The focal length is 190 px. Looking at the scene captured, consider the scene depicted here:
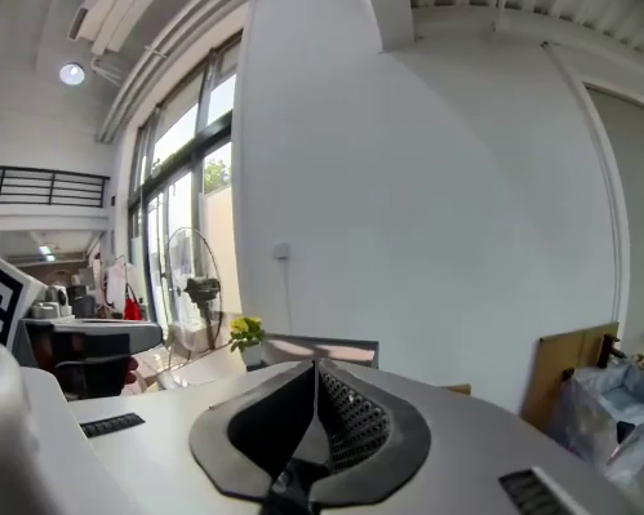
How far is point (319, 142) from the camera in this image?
1.04m

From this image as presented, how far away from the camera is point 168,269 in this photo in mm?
2175

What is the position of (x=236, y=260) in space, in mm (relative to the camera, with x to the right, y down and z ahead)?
(-583, 14, 1271)

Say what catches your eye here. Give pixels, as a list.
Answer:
- leaning cardboard sheet [559,369]

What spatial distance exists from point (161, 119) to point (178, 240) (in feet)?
8.33

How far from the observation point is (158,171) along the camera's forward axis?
2.18 metres

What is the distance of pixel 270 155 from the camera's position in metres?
1.17

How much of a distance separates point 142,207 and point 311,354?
11.758 ft

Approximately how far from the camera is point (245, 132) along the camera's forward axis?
125.5 centimetres

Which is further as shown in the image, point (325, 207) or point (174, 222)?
point (174, 222)

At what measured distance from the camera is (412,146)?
33.64 inches

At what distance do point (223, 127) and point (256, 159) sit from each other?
3.178 ft

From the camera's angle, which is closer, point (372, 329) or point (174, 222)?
point (372, 329)

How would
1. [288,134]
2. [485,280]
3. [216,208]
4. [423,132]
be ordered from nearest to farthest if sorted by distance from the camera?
[485,280], [423,132], [288,134], [216,208]

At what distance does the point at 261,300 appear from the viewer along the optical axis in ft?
3.96

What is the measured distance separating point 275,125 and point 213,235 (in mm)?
1230

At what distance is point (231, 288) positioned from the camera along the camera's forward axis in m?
1.66

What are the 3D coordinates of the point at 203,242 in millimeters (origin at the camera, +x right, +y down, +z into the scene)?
(-1256, -175, 1874)
